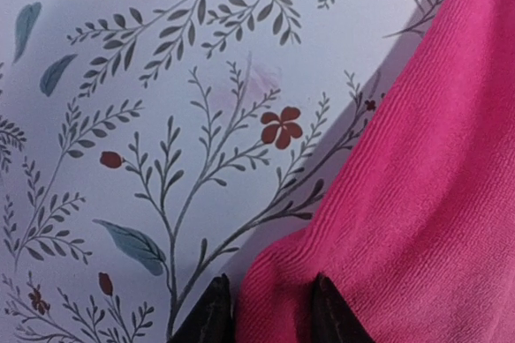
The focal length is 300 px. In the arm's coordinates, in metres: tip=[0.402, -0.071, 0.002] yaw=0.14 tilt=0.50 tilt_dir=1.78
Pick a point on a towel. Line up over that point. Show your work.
Towel: pixel (450, 177)
Going straight down, the gripper lands at: (271, 290)
Offset right in the image ≈ 0.062 m
Offset up in the image ≈ 0.038 m
Image right, in the arm's axes = (cos(yaw), sin(yaw)) = (cos(0.14), sin(0.14)) = (0.990, 0.140)
Image up, in the arm's axes = (-sin(yaw), cos(yaw)) = (-0.140, 0.990)
Move = offset right × image right + offset up × image up = 0.062 × (0.990, 0.140) + 0.038 × (-0.140, 0.990) = (0.056, 0.046) m
Goal = tip + move = (0.402, -0.071) + (0.056, 0.046) = (0.458, -0.025) m
Length of the move = √(0.056² + 0.046²) = 0.072 m
Already lined up (within 0.02 m)? 0.072 ≥ 0.02, so no
